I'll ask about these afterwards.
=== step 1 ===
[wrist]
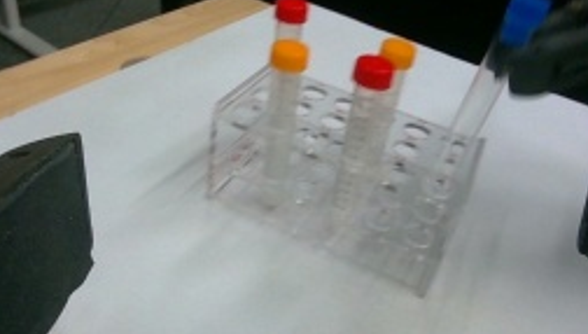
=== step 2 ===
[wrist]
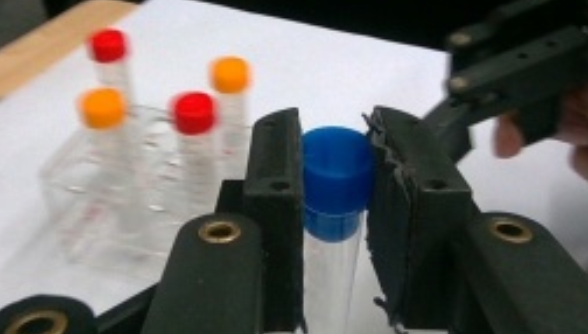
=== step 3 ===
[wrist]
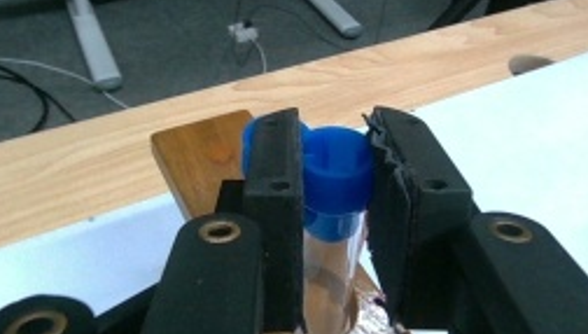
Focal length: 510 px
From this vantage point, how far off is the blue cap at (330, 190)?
approximately 9.1 centimeters
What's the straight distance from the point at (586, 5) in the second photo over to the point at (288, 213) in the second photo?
approximately 16.5 centimeters
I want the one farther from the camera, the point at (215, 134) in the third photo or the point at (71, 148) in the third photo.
the point at (71, 148) in the third photo
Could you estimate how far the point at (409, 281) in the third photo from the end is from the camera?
approximately 31.2 centimeters
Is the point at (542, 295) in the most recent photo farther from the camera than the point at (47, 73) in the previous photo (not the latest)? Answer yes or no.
no
